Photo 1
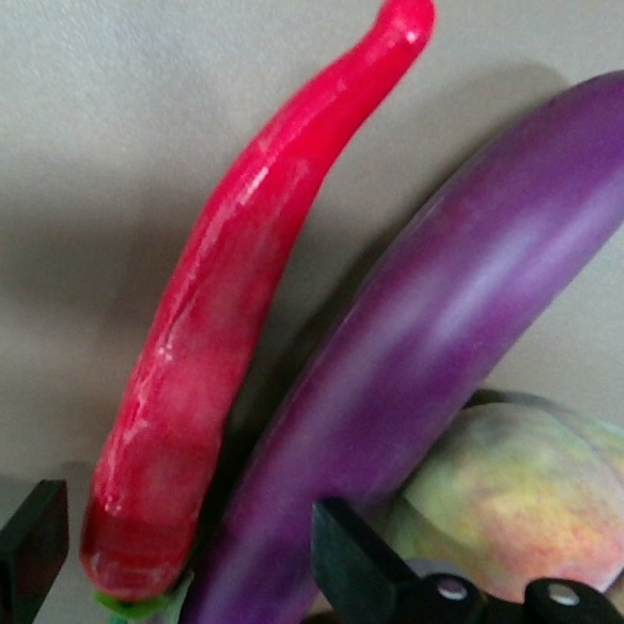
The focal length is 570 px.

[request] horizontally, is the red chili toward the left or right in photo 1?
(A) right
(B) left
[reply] B
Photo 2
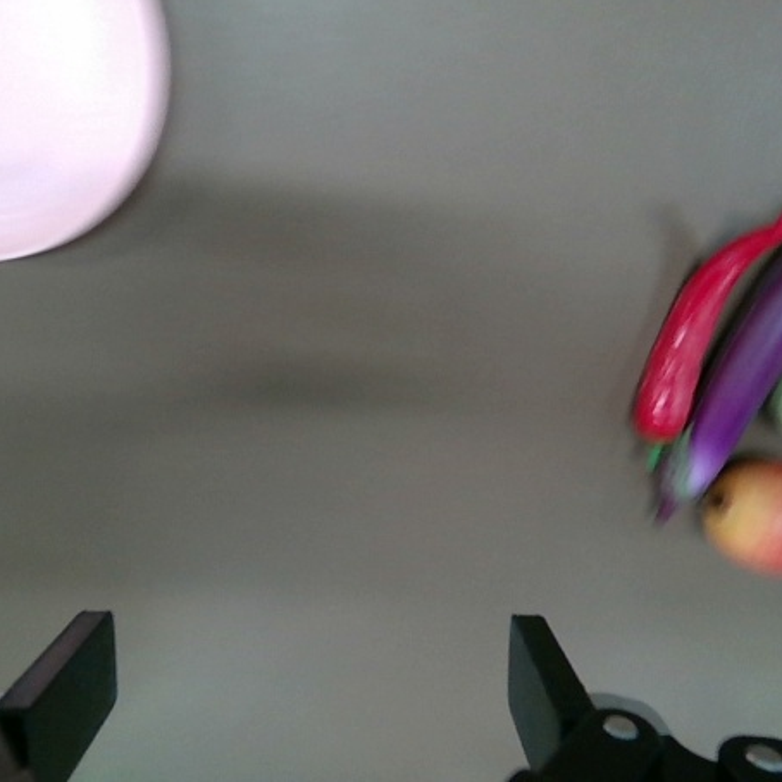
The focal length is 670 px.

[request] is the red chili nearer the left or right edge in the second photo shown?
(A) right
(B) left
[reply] A
